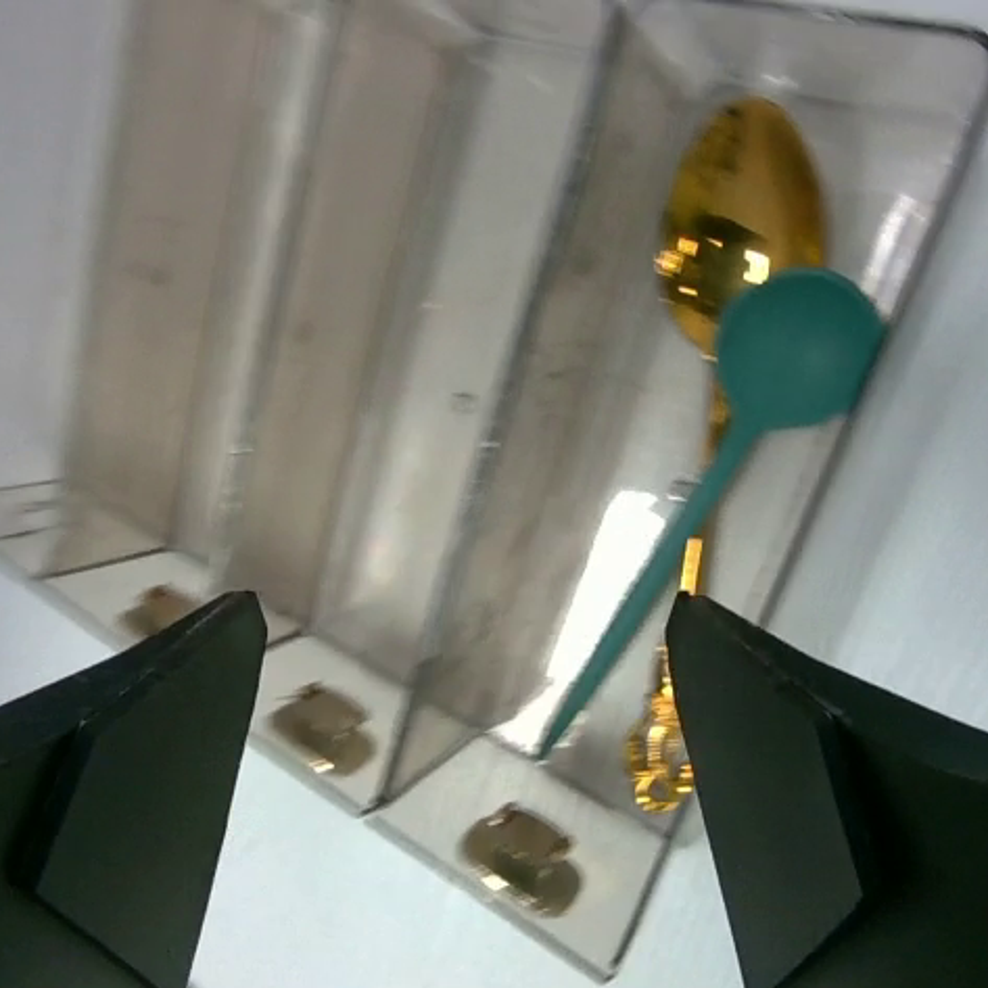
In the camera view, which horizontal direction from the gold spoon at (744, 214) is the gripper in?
left
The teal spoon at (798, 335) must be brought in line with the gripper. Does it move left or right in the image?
left
